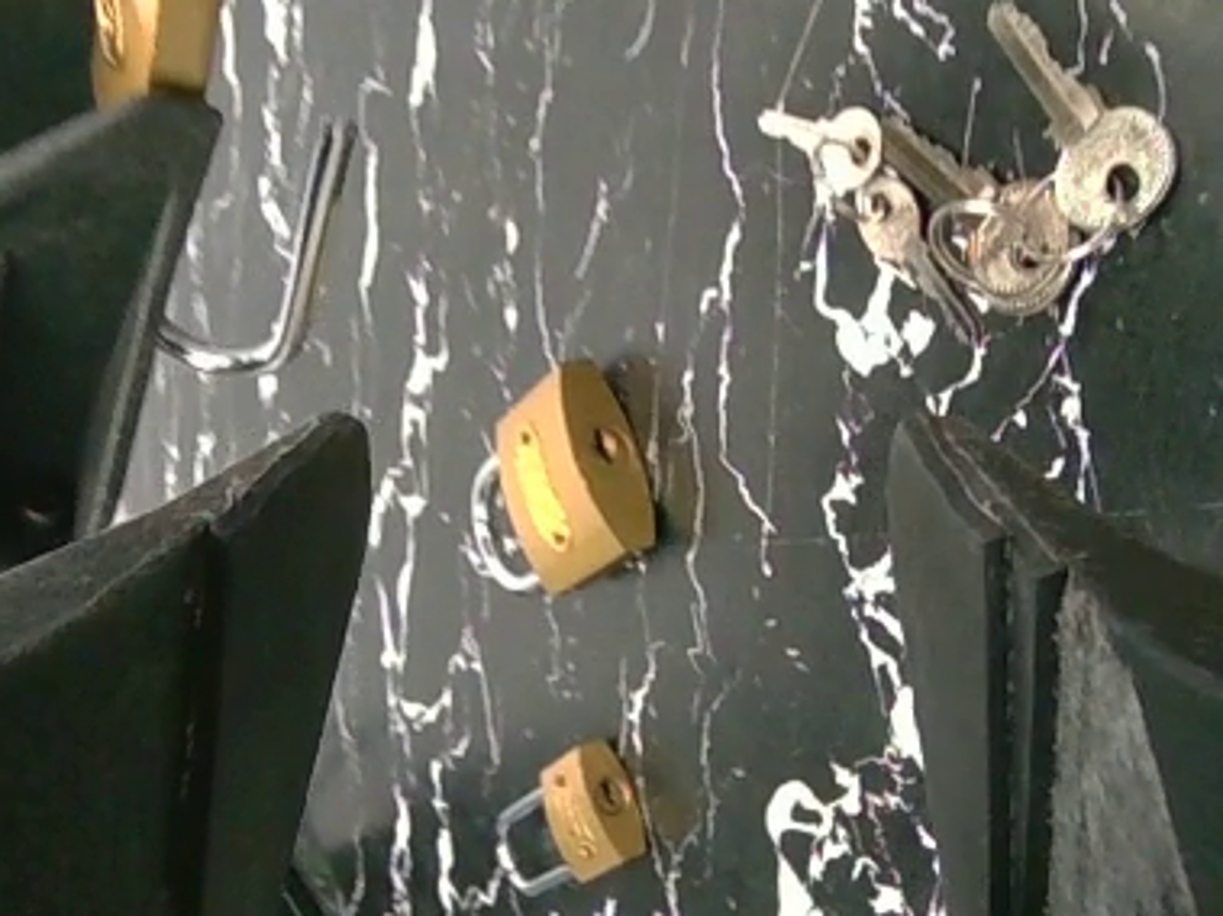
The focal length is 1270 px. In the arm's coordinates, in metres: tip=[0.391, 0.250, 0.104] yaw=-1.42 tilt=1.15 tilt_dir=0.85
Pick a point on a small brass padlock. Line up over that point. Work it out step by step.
Small brass padlock: pixel (582, 795)
Spot straight below the gripper: (1082, 367)
Error right in the image: about -0.134 m
Error up in the image: about -0.124 m
Image right, in the arm's axes = (cos(yaw), sin(yaw)) = (cos(-1.42), sin(-1.42)) = (0.150, -0.989)
Image up, in the arm's axes = (-sin(yaw), cos(yaw)) = (0.989, 0.150)
Move = error right * image right + error up * image up = -0.134 * (0.150, -0.989) + (-0.124) * (0.989, 0.150) = (-0.143, 0.114) m
Goal = tip + move = (0.391, 0.250) + (-0.143, 0.114) = (0.248, 0.364) m
Length of the move = sqrt((-0.143)^2 + 0.114^2) = 0.183 m
Lined up already (within 0.02 m)? 0.183 >= 0.02, so no
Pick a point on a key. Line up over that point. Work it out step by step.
Key: pixel (1114, 175)
Spot straight below the gripper: (1082, 367)
Error right in the image: about 0.007 m
Error up in the image: about 0.030 m
Image right, in the arm's axes = (cos(yaw), sin(yaw)) = (cos(-1.42), sin(-1.42)) = (0.150, -0.989)
Image up, in the arm's axes = (-sin(yaw), cos(yaw)) = (0.989, 0.150)
Move = error right * image right + error up * image up = 0.007 * (0.150, -0.989) + 0.030 * (0.989, 0.150) = (0.031, -0.002) m
Goal = tip + move = (0.391, 0.250) + (0.031, -0.002) = (0.422, 0.248) m
Length of the move = sqrt(0.031^2 + (-0.002)^2) = 0.031 m
Lined up already (within 0.02 m)? 0.031 >= 0.02, so no
